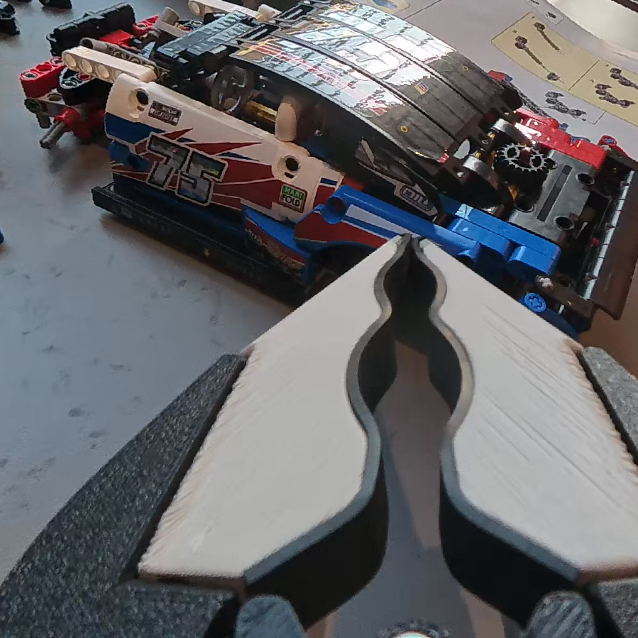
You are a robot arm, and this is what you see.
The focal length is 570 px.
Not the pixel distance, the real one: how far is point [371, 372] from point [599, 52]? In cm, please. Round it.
approx 40 centimeters
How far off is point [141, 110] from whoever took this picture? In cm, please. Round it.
Maybe 23 centimeters.
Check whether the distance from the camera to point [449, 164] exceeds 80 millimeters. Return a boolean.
true
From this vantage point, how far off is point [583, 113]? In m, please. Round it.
0.33 meters or so.
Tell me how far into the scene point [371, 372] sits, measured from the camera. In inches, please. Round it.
Depth: 4 inches.
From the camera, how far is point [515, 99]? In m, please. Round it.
0.23 meters or so.
